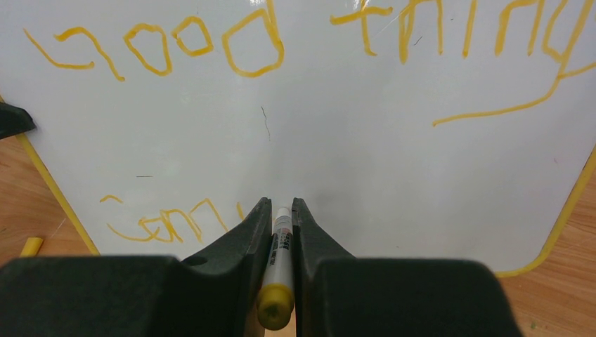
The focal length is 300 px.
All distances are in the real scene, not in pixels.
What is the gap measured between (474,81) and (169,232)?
21.7 centimetres

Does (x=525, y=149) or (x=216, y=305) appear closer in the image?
(x=216, y=305)

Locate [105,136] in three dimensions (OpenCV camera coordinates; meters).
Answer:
(-0.117, -0.018, 0.184)

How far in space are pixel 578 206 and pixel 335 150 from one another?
0.251 m

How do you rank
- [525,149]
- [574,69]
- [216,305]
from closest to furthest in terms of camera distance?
1. [216,305]
2. [574,69]
3. [525,149]

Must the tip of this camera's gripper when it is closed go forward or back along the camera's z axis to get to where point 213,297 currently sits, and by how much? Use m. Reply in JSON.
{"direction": "back", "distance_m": 0.101}

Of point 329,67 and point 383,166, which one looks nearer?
point 329,67

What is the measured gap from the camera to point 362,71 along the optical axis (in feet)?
0.500

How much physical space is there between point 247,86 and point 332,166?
2.69 inches

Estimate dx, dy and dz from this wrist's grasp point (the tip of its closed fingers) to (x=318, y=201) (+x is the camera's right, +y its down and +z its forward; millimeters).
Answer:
(21, 3, 50)

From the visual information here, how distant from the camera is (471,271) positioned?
3.4 cm

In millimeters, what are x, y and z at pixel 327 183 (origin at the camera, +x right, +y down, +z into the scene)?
(20, 11, 190)

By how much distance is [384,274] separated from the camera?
0.034 metres

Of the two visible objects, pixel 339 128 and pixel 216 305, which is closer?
pixel 216 305

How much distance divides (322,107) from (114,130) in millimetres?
125

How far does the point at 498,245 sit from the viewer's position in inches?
8.24

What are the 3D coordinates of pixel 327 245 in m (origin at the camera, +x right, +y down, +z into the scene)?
(0.010, 0.024, 0.090)

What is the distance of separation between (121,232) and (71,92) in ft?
0.359

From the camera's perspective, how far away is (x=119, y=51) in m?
0.156

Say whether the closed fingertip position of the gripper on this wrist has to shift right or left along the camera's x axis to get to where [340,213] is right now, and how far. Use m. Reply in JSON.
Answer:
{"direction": "right", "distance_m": 0.036}

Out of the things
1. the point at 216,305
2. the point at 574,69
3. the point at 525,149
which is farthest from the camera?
the point at 525,149

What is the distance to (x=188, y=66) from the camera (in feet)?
0.516

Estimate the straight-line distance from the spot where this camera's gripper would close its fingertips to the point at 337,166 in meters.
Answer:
0.050

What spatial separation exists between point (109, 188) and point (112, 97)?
0.069 m

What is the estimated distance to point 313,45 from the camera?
148 millimetres

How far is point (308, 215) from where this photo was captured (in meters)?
0.123

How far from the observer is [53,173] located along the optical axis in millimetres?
201
